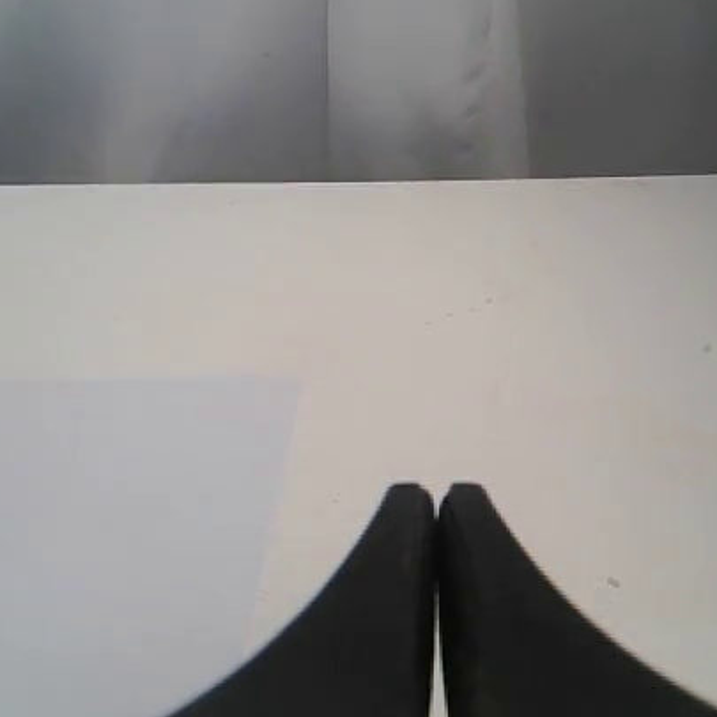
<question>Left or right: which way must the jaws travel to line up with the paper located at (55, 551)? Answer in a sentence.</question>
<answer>In this image, the paper located at (55, 551) sits on the gripper's left.</answer>
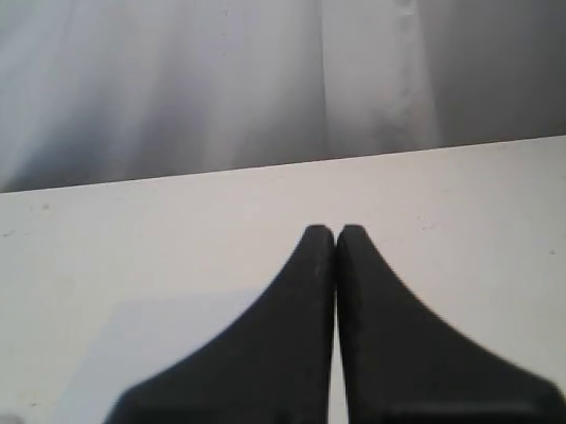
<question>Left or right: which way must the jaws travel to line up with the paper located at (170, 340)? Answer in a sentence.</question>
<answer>In this image, the paper located at (170, 340) sits on the gripper's left.</answer>
